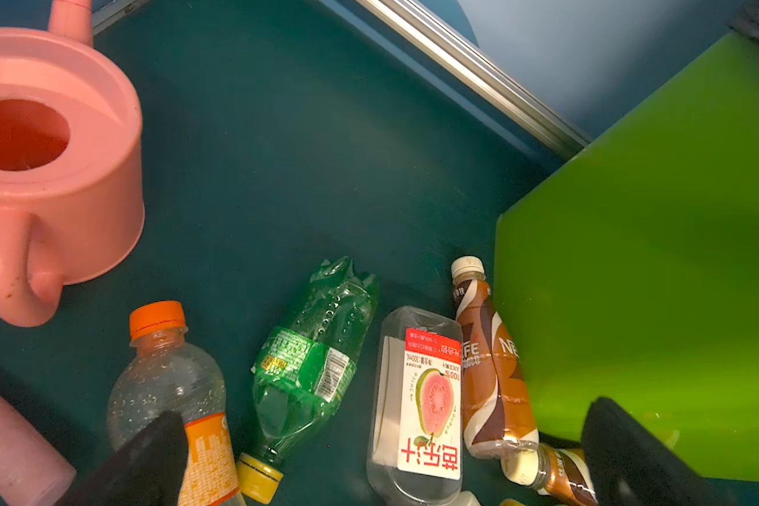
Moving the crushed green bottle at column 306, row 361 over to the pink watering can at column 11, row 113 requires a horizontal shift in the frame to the left.
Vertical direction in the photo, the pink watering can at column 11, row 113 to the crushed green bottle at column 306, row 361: down.
